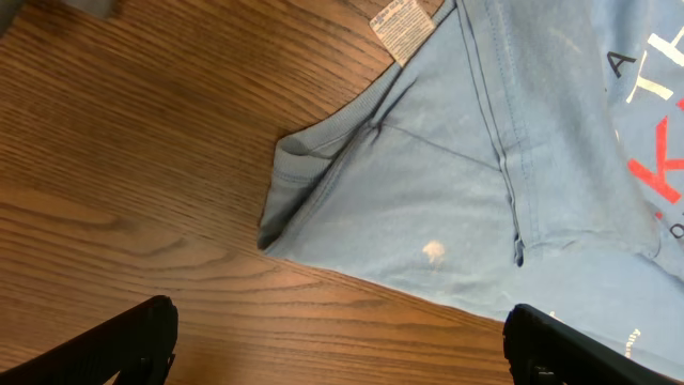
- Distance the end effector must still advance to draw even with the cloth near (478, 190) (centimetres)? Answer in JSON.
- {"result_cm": 13}
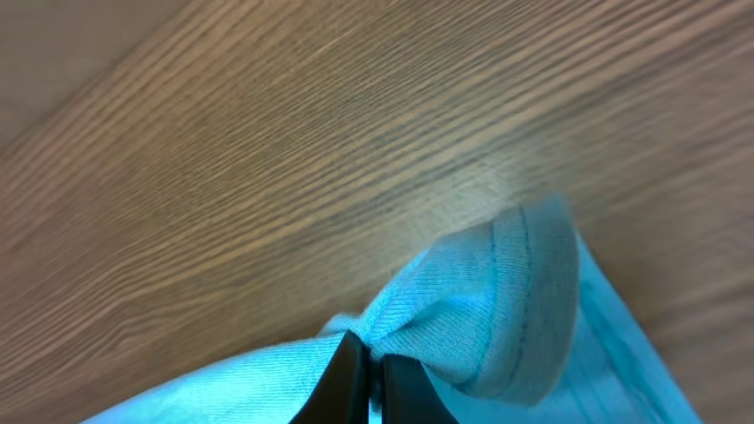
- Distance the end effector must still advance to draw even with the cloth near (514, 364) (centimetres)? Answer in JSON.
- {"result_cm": 3}
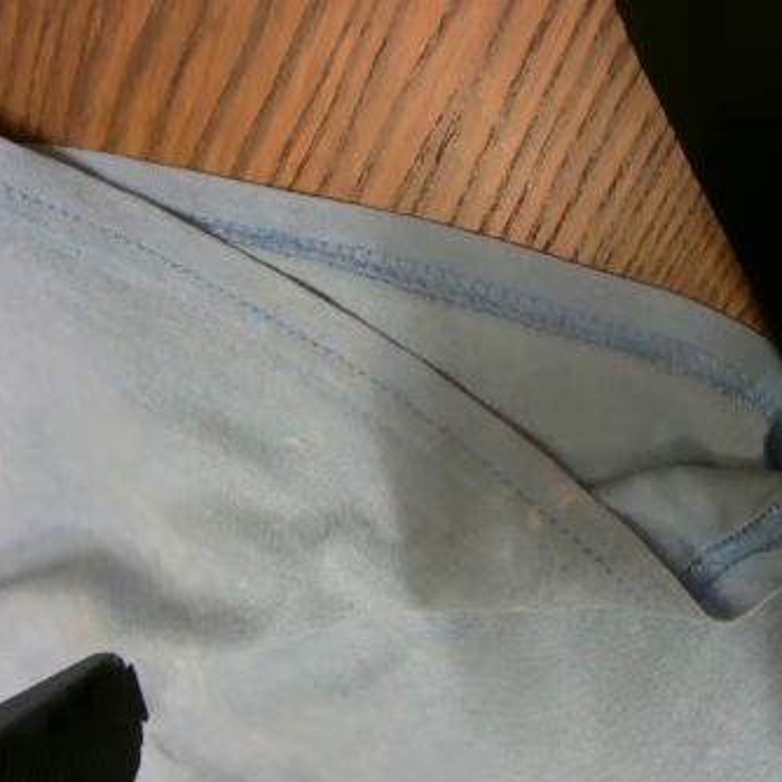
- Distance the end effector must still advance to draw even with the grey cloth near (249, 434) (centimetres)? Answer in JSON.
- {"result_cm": 8}
